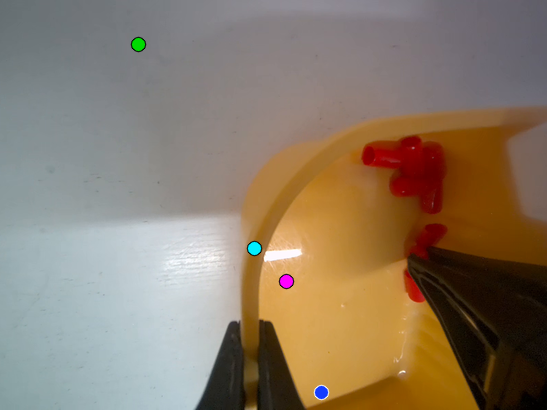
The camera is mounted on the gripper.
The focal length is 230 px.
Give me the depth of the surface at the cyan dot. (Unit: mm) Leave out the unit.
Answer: 79
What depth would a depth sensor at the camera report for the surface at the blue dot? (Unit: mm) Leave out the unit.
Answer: 193
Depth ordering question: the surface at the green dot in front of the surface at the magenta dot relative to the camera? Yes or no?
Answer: yes
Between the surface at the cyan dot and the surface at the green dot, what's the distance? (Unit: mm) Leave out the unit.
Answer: 106
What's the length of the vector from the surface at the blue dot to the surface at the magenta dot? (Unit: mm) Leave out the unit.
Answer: 106
